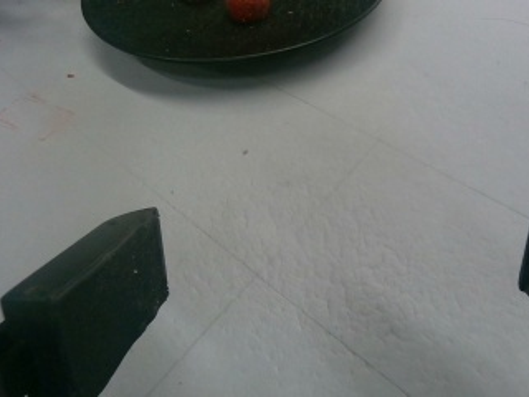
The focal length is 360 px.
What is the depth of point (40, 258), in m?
0.157
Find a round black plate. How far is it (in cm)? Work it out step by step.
Location: (179, 30)
Edges: (93, 31), (341, 31)
Span in pixels = 341 − 93 = 248 px
True span ≈ 14.7 cm
Depth = focal length × true span ÷ span in pixels = 360 × 14.7 ÷ 248 = 21.3 cm
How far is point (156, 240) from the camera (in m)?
0.082
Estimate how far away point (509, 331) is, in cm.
13.2
